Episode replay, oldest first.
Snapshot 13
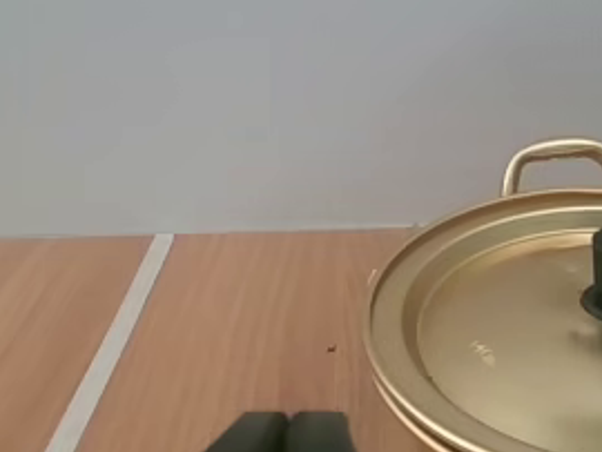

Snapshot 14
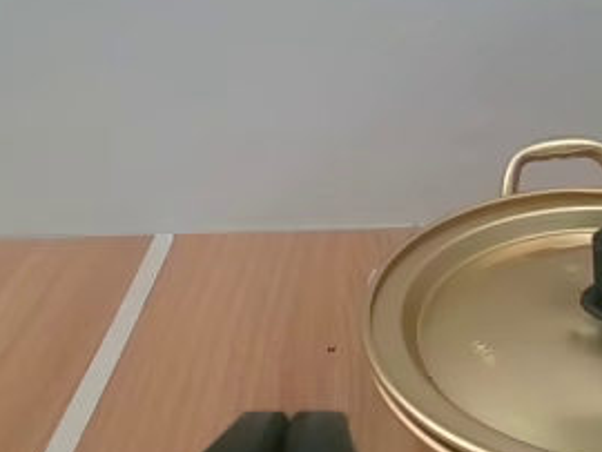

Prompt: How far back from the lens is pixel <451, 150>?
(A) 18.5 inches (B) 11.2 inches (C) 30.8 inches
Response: A

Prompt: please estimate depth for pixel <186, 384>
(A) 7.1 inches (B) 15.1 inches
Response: B

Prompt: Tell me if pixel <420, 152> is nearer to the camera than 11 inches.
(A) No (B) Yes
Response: A

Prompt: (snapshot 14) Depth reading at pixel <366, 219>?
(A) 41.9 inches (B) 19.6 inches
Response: B

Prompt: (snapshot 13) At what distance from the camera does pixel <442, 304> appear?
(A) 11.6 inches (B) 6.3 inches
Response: A

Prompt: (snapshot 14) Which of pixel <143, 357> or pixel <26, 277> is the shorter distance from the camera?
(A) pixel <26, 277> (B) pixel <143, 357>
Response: B

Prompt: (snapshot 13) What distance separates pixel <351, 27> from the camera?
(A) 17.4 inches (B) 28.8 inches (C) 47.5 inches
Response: A

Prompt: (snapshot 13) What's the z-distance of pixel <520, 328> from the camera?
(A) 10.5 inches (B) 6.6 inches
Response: A

